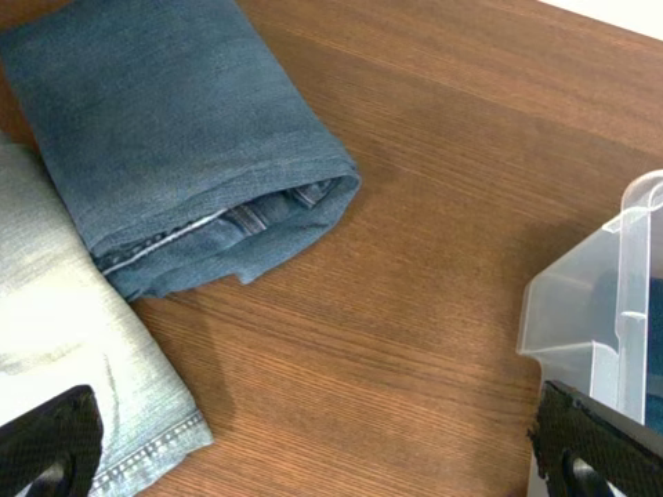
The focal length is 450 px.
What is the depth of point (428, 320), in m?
0.34
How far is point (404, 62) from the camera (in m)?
0.42
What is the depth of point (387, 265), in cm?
35.1
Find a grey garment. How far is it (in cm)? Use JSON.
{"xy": [202, 170], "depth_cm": 29.4}
